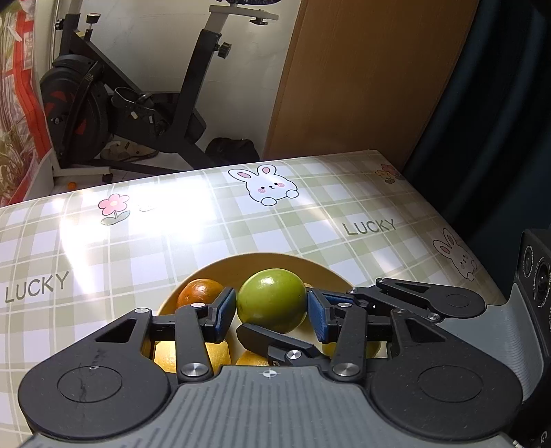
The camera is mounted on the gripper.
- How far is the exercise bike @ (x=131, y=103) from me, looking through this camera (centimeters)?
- about 55.2 cm
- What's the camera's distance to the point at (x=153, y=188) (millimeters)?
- about 296 mm
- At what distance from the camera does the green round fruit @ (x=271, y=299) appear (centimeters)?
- about 13.8 cm
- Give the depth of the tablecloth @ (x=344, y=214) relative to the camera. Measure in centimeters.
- about 32.9 cm
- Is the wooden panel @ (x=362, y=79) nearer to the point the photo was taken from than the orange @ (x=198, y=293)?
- no
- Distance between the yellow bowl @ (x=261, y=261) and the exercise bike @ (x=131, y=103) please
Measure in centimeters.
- about 61.2 cm
